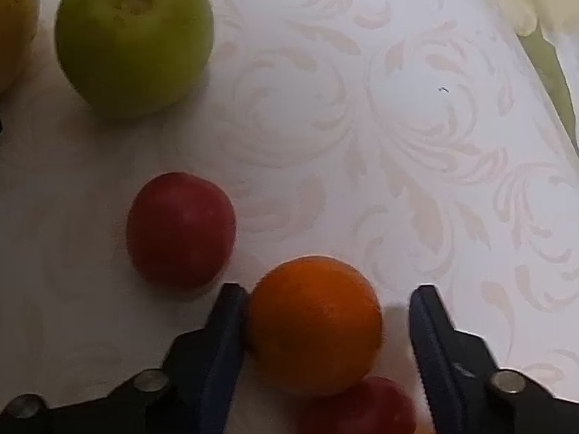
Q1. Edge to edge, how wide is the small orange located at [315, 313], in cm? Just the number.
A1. 3.4

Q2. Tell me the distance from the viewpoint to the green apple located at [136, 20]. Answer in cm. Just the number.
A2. 10.6

